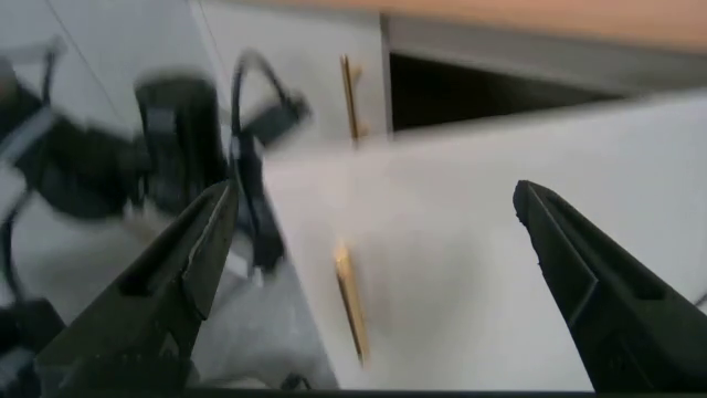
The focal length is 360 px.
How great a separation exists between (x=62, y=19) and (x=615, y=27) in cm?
70.0

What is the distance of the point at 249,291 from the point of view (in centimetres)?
105.5

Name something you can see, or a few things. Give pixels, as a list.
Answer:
- open door (497, 254)

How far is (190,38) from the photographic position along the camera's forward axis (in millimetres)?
681

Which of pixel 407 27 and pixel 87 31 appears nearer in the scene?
pixel 407 27

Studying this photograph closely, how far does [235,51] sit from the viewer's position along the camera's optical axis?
64.9cm

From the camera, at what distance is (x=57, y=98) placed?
22.56 inches

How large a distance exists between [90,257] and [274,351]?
18.46 inches

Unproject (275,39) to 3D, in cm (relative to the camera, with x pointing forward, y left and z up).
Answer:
(55.3, 11.7, 24.2)

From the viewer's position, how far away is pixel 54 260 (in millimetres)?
664

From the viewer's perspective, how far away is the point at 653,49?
28.3 cm

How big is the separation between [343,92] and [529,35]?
270 millimetres

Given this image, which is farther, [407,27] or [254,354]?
[254,354]

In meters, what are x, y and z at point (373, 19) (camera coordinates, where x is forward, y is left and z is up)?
(0.421, -0.026, 0.207)

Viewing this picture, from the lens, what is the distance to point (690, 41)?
10.07 inches

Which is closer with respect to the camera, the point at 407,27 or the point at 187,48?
the point at 407,27

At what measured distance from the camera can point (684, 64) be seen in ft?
0.923

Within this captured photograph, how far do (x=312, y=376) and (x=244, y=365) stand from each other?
0.574 ft
